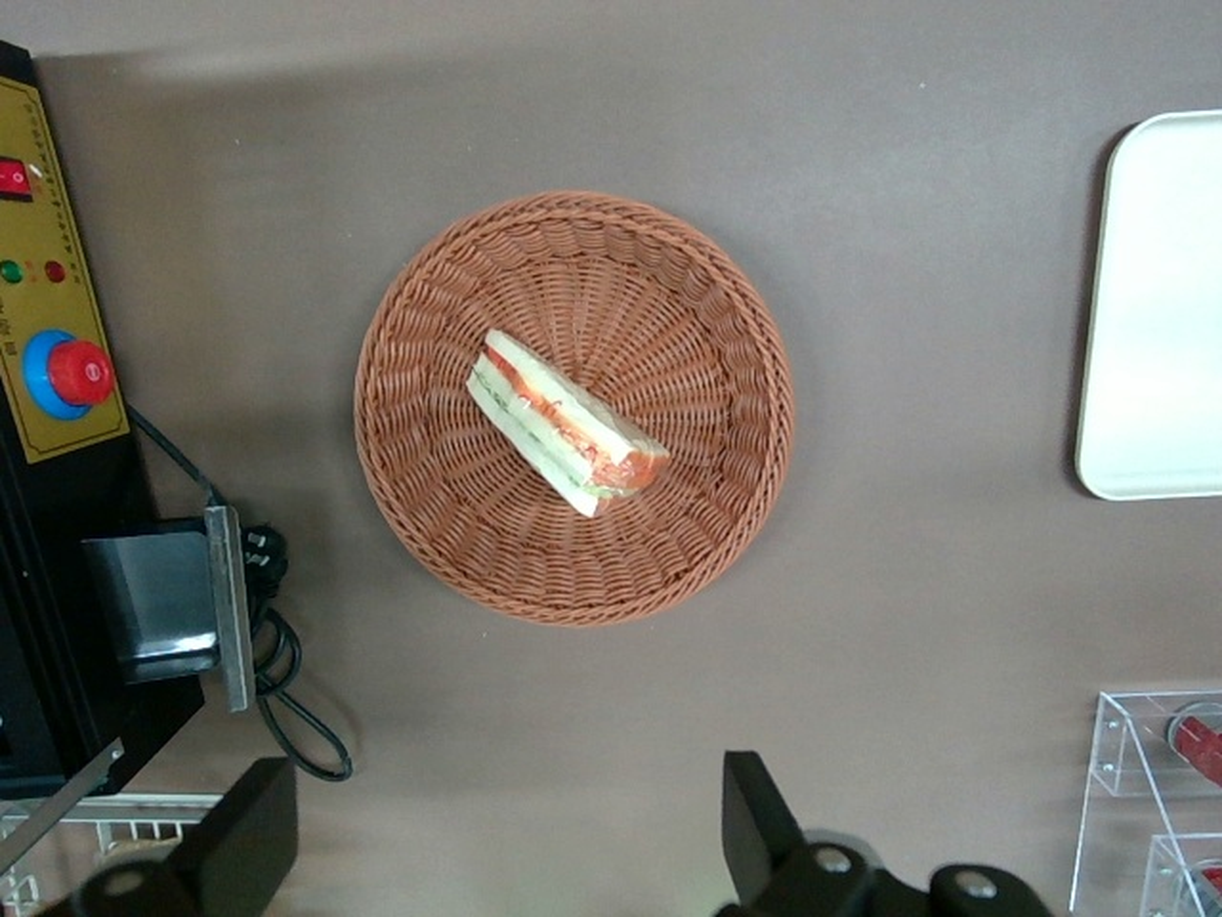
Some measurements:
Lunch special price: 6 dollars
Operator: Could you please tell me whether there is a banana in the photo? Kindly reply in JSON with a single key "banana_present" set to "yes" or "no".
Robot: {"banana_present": "no"}
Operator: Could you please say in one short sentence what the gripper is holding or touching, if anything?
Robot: The gripper isn't holding anything.
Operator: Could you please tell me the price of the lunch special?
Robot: 6 dollars
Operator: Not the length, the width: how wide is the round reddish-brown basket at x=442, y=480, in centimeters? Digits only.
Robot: 29.3
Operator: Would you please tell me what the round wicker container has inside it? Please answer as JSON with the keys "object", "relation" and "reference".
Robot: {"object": "sandwich", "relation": "in", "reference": "round wicker basket"}
